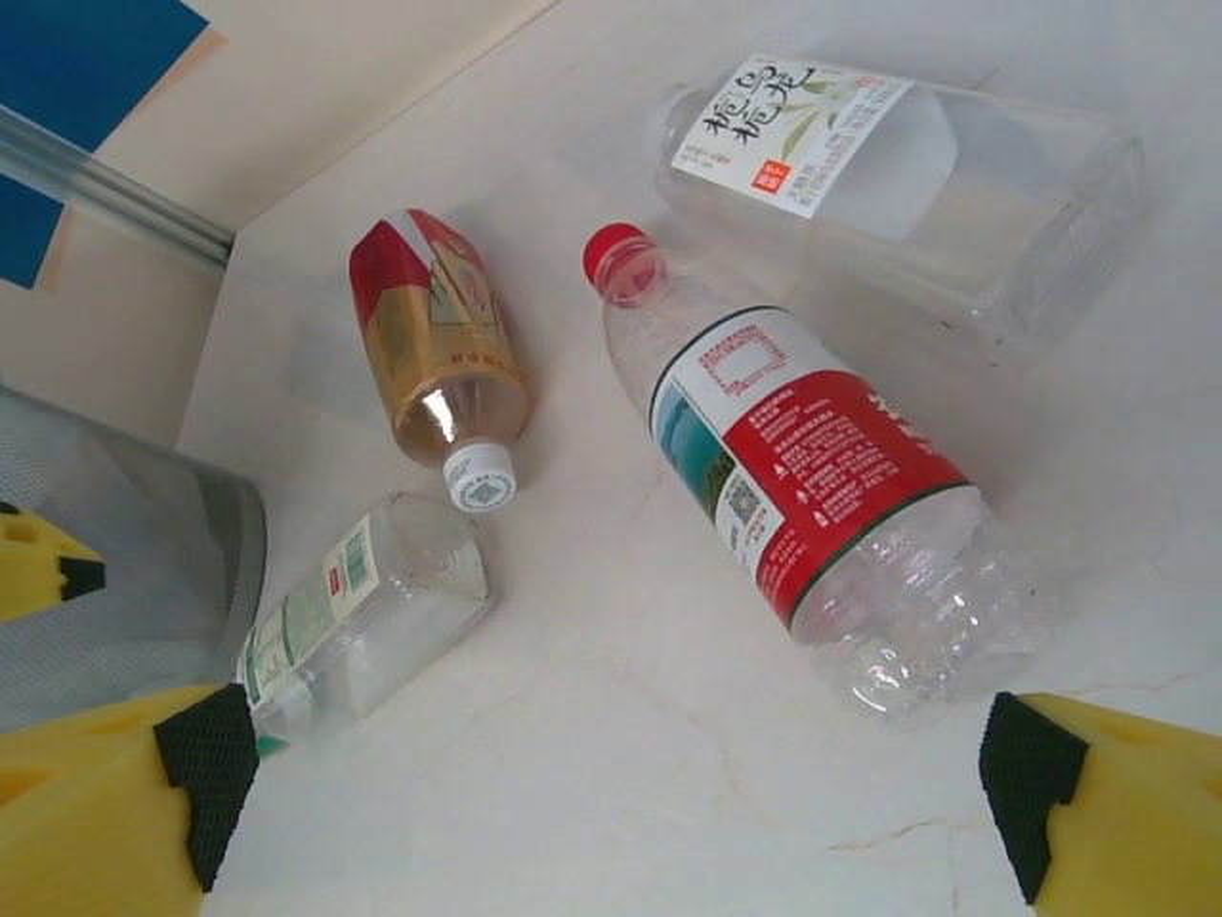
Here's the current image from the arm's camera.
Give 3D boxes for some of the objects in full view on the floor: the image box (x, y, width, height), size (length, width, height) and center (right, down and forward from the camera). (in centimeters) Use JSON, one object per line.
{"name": "plastic bottle with red label", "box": [584, 224, 464, 492], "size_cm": [21.8, 6.0, 5.9], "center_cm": [5.2, -1.6, 25.9]}

